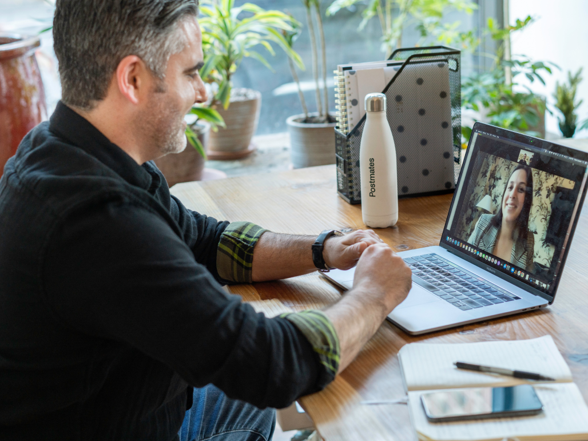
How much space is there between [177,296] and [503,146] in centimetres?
64

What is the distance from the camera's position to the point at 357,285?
0.98 m

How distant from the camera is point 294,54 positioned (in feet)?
9.36

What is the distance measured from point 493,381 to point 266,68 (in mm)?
2730

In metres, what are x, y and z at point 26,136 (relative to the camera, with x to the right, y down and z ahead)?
(-0.41, -0.13, 0.98)

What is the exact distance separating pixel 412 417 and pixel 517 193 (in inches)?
18.5

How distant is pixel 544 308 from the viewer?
978mm

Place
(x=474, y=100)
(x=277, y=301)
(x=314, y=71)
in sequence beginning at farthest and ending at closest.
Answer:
(x=314, y=71), (x=474, y=100), (x=277, y=301)

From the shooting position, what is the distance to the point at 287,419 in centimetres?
127

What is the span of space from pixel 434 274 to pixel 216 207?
1.97 ft

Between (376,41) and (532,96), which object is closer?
(532,96)

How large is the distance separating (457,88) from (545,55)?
1951 millimetres

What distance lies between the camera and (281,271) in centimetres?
116

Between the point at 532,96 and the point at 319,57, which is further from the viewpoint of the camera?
the point at 319,57

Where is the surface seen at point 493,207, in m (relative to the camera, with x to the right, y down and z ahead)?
(0.34, -0.02, 1.10)

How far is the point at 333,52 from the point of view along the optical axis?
10.9ft

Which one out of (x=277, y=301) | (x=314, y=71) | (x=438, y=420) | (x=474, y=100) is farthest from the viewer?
(x=314, y=71)

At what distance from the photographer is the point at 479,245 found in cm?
112

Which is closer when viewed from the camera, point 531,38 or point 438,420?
point 438,420

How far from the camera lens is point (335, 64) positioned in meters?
3.34

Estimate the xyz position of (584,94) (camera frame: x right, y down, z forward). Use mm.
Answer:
(1319, -571, 2909)

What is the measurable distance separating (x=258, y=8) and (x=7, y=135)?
54.3 inches

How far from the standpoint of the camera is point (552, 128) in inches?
130
